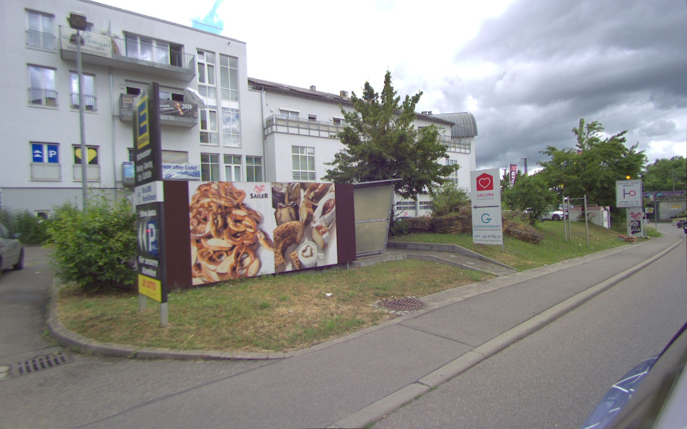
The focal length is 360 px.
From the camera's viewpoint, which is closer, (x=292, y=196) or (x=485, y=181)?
(x=292, y=196)

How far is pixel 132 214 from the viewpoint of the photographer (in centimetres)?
687

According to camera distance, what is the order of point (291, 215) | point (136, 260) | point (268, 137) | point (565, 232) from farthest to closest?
point (268, 137) → point (565, 232) → point (291, 215) → point (136, 260)

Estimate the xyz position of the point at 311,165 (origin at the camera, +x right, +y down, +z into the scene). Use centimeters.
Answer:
(-239, -378, 3114)

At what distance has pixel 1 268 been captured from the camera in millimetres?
9067

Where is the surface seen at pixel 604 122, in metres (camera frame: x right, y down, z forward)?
(21.35, -6.84, 28.56)

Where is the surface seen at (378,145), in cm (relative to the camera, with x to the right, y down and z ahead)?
(149, -239, 1353)

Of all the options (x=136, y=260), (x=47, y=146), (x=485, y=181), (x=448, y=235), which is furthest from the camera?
(x=47, y=146)

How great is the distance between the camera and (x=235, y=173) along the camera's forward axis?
30.6 metres

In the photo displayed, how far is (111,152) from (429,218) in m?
21.2

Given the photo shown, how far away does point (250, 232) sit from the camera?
7958mm

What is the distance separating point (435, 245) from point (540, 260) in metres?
3.11

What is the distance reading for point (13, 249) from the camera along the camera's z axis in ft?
32.9

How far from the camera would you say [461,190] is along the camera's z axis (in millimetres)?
17769

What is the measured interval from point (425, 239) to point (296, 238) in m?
5.61

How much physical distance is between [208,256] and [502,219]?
11263 mm

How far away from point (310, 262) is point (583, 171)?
30744 mm

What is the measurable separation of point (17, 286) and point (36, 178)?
1741 cm

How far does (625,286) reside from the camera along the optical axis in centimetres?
749

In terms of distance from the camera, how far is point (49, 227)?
606 cm

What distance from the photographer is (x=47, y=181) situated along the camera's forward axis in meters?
21.7

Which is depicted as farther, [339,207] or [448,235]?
[448,235]

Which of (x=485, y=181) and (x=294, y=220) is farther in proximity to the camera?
(x=485, y=181)
